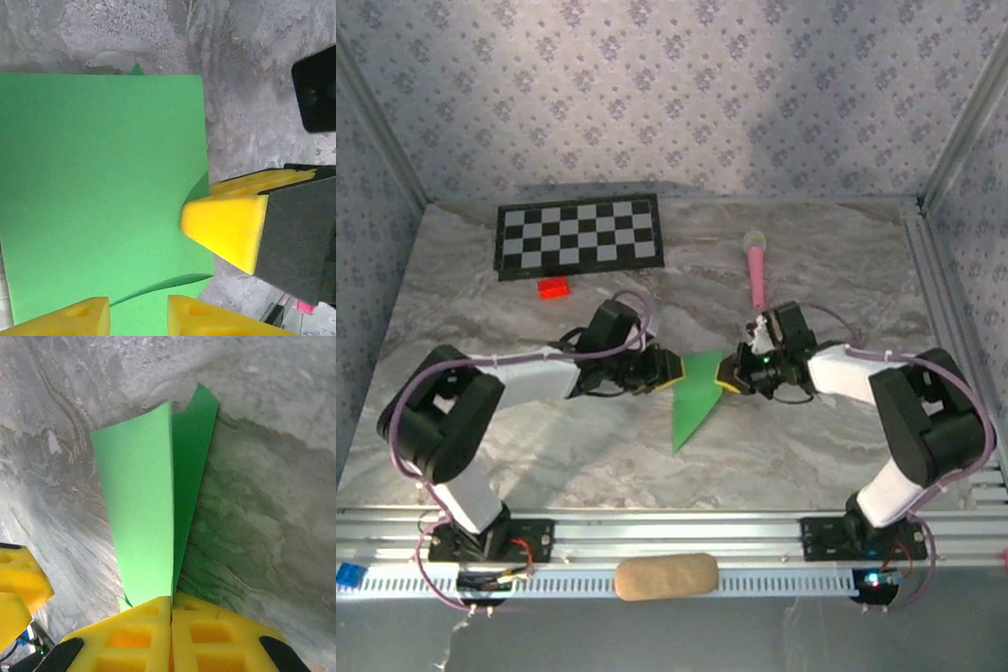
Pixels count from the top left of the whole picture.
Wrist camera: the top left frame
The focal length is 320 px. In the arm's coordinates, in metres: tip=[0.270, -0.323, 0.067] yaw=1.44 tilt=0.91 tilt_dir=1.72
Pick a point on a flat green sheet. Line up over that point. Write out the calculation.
Flat green sheet: pixel (89, 177)
Spot straight below the gripper: (39, 265)
Offset right in the picture ≈ 0.022 m
Offset up in the picture ≈ 0.033 m
Picture right, in the arm's axes = (cos(yaw), sin(yaw)) = (cos(1.44), sin(1.44)) = (0.130, 0.991)
Picture up, in the arm's axes = (-sin(yaw), cos(yaw)) = (-0.991, 0.130)
Move = offset right × picture right + offset up × picture up = 0.022 × (0.130, 0.991) + 0.033 × (-0.991, 0.130) = (-0.030, 0.026) m
Target = tip + move = (0.270, -0.323) + (-0.030, 0.026) = (0.240, -0.297) m
Distance to move = √((-0.030)² + 0.026²) = 0.040 m
Lined up before moving (within 0.02 m)? 0.040 ≥ 0.02, so no
